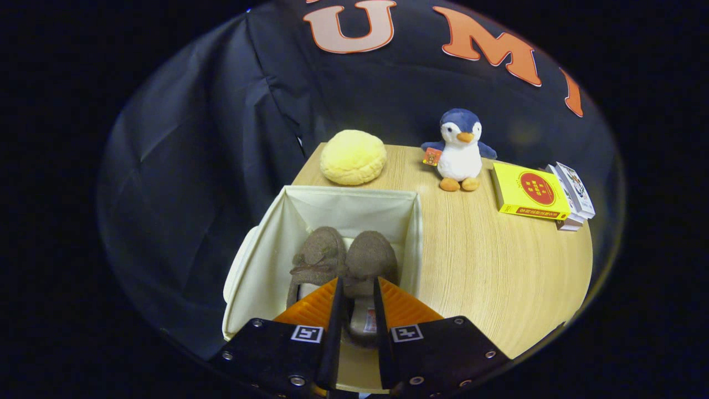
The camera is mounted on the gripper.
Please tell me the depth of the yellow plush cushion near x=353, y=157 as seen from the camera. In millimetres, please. It's about 385 mm away.
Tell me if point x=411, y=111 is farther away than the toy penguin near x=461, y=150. Yep
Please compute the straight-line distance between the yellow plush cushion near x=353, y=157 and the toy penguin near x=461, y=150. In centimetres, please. Roughly 24.9 cm in a straight line.
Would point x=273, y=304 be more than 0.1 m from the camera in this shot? Yep
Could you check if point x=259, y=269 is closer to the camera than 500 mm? Yep
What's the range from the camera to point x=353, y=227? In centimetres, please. That's 29.6 cm.
